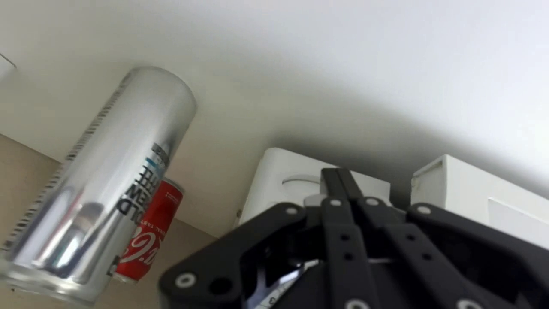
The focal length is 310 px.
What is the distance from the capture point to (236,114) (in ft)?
0.81

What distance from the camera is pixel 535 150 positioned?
0.20 metres

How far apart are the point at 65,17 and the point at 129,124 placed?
0.286ft

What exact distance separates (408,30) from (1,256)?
228mm

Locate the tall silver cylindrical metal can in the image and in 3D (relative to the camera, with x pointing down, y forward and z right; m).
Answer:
[109, 183], at (0.016, 0.180, -0.096)

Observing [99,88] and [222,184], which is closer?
[99,88]

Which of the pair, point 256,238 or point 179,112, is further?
point 179,112

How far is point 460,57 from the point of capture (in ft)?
0.52

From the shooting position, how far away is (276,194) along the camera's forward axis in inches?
8.58

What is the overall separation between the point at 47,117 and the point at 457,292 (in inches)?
15.59

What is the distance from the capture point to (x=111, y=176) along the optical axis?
181 millimetres

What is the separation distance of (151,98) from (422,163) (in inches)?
7.86

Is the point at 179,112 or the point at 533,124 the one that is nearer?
the point at 533,124

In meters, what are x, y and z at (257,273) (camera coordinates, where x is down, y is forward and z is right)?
(0.039, 0.104, -0.007)

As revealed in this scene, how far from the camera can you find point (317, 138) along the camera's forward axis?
244 mm

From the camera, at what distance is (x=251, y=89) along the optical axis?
8.63 inches

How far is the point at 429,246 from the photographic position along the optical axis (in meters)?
0.09

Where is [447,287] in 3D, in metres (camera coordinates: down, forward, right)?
(0.032, 0.076, 0.041)
